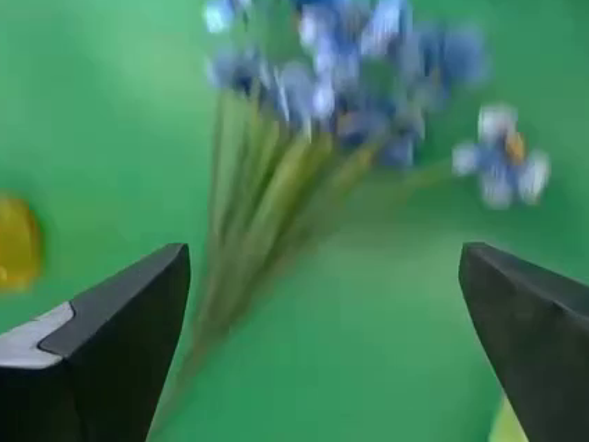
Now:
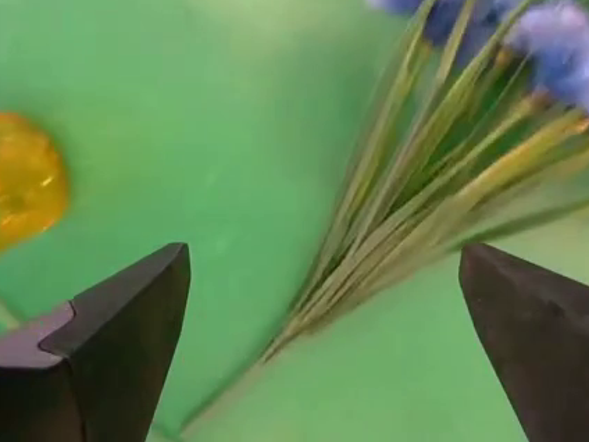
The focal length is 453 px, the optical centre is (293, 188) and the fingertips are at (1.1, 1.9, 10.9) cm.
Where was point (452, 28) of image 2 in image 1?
[250, 85]
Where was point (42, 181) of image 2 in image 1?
[21, 242]
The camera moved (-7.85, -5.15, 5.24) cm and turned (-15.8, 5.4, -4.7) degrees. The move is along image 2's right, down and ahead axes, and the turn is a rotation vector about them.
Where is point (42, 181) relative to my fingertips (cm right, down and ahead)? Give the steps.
Same point in image 1: (21, 242)
Lens distortion: small
Without the rotation = (21, 242) rotated by (15.8, -5.4, 4.7) degrees = (-43, 89)
Parallax in y = 89 - 181 = -92 px
Pixels from centre = 89 - 188 = -99 px
Depth = (focal length × move down - pixels from centre × move ahead) / parallax = (453 × (-5.15) - (-99) × 5.24) / (-92) = (-2332.95 - (-518.76)) / (-92) = -1814.19 / (-92) = 19.7 cm
Right of the camera = (x - centre x) × depth / focal length = (42 - 293) × 19.7 / 453 = -10.9 cm
Down from the camera = (y - centre y) × depth / focal length = (181 - 188) × 19.7 / 453 = -0.3 cm
Offset = (right, down, depth) - fingertips = (-10.9, -0.3, 19.7) - (1.1, 1.9, 10.9) = (-12.0, -2.2, 8.8) cm
Between the fingers? no
